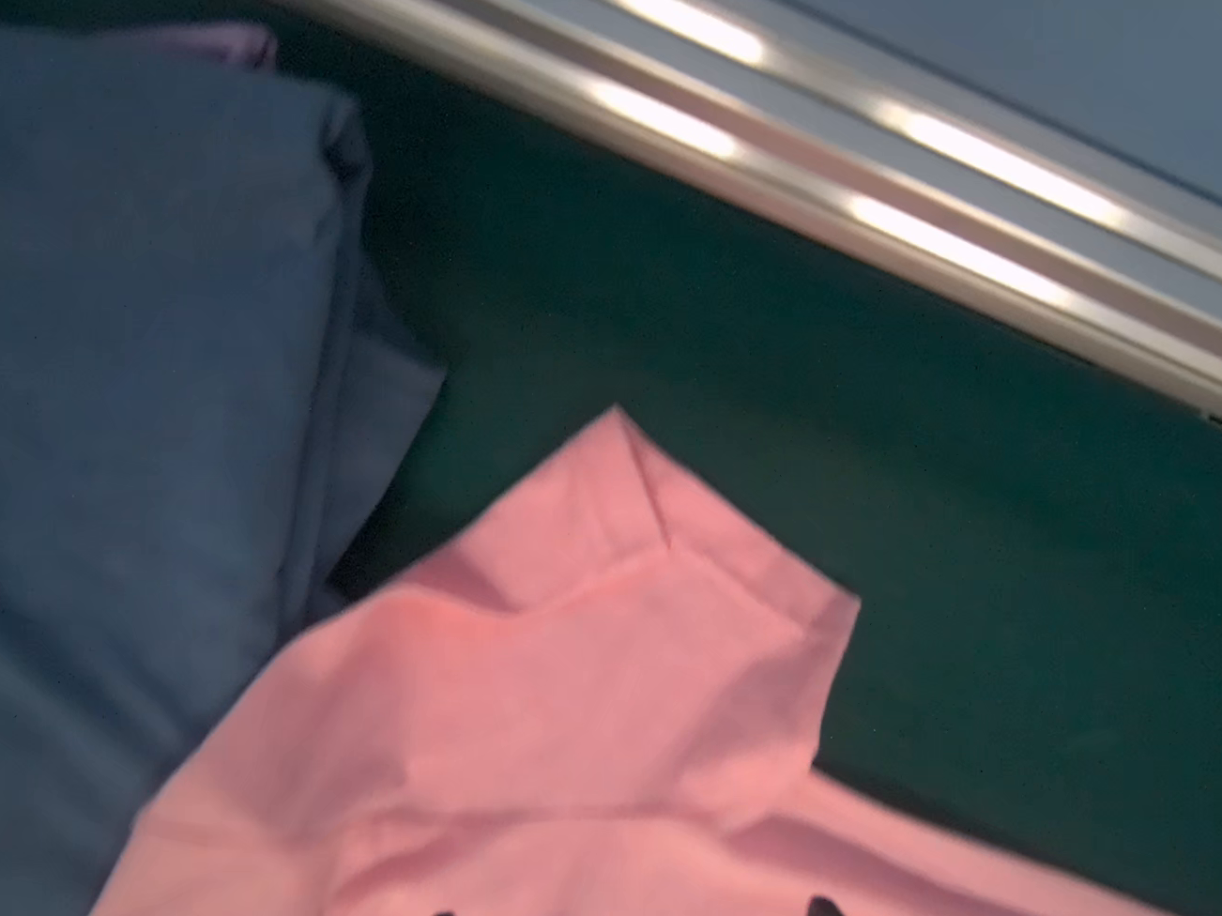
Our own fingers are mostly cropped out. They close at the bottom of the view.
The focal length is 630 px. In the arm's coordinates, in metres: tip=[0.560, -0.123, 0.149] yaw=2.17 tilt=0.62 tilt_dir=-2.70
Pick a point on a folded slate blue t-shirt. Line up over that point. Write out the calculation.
Folded slate blue t-shirt: at (34, 389)
Spot straight below the gripper: (587, 735)
Error right in the picture ≈ -0.139 m
Error up in the picture ≈ 0.091 m
Picture right, in the arm's axes = (cos(yaw), sin(yaw)) = (cos(2.17), sin(2.17)) = (-0.564, 0.826)
Picture up, in the arm's axes = (-sin(yaw), cos(yaw)) = (-0.826, -0.564)
Move = error right · picture right + error up · picture up = -0.139 · (-0.564, 0.826) + 0.091 · (-0.826, -0.564) = (0.003, -0.166) m
Target = tip + move = (0.560, -0.123) + (0.003, -0.166) = (0.563, -0.289) m
Distance to move = √(0.003² + (-0.166)²) = 0.166 m
Lined up to begin with (within 0.02 m)? 0.166 ≥ 0.02, so no
